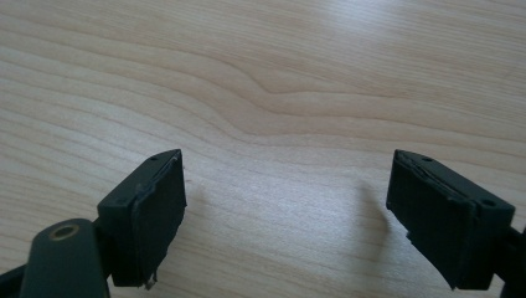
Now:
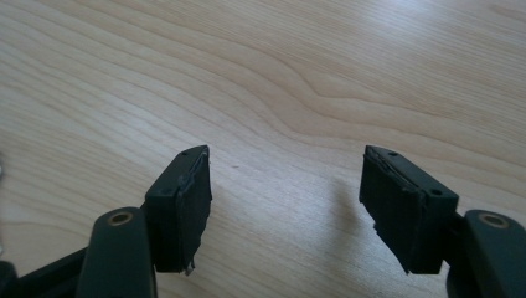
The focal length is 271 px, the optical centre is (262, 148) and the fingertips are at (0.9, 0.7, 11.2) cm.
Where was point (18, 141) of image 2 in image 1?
out of view
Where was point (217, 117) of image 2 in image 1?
[164, 130]
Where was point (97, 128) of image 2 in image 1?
[32, 161]
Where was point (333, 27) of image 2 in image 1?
[278, 23]
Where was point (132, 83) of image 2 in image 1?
[69, 108]
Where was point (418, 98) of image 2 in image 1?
[371, 82]
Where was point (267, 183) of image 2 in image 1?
[224, 192]
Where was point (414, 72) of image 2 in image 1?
[368, 58]
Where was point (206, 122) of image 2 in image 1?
[153, 137]
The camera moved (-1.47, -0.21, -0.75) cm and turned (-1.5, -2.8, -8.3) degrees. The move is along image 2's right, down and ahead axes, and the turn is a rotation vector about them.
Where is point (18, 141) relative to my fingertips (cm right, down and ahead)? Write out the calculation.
In image 1: out of view, so can't triangulate
Depth by eye ≈ 12.8 cm
Right of the camera ≈ -11.7 cm
Down from the camera ≈ -0.3 cm
From the fingertips = (right, down, depth) − fingertips = (-11.7, -0.3, 12.8) − (0.9, 0.7, 11.2) = (-12.6, -1.0, 1.6) cm
Is that point where the fingertips would close? no
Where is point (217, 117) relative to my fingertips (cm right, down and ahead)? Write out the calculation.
In image 1: (164, 130)
Lens distortion: small
Corrected for the turn = (164, 130) rotated by (1.5, 2.8, 8.3) degrees = (182, 110)
Parallax in x = 182 − 217 = -35 px
Pixels from centre = 182 − 262 = -80 px
Depth = (focal length × move right − pixels from centre × move ahead) / parallax = (271 × (-1.47) − (-80) × (-0.75)) / (-35) = (-398.37 − 60) / (-35) = -458.37 / (-35) = 13.1 cm
Right of the camera = (x − centre x) × depth / focal length = (217 − 262) × 13.1 / 271 = -2.2 cm
Down from the camera = (y − centre y) × depth / focal length = (117 − 148) × 13.1 / 271 = -1.5 cm
From the fingertips = (right, down, depth) − fingertips = (-2.2, -1.5, 13.1) − (0.9, 0.7, 11.2) = (-3.1, -2.2, 1.9) cm
Is that point where the fingertips would close? no
